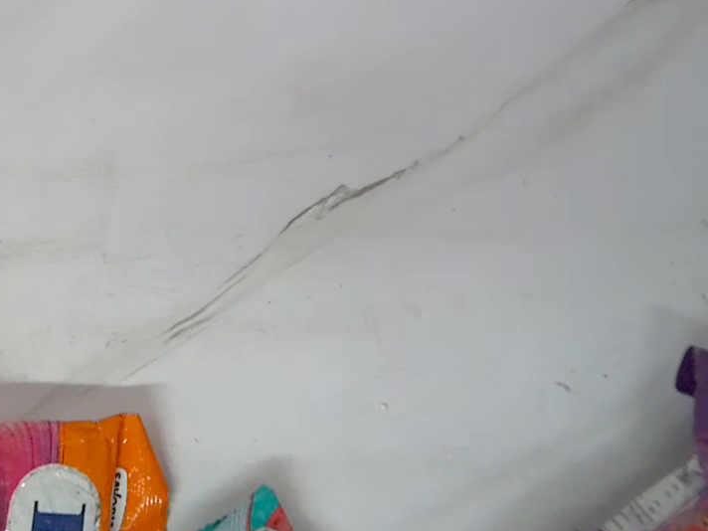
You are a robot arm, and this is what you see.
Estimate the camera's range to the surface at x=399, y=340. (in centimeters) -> It's roughly 27.1 centimeters from the lens.
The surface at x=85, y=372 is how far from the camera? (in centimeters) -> The surface at x=85, y=372 sits about 26.8 centimeters away.
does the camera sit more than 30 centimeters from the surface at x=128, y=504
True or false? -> False.
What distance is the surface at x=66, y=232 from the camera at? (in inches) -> Estimated at 11.2 inches.
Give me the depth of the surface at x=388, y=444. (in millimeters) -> Close to 261 millimeters.
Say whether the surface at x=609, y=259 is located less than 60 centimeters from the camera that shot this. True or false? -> True.
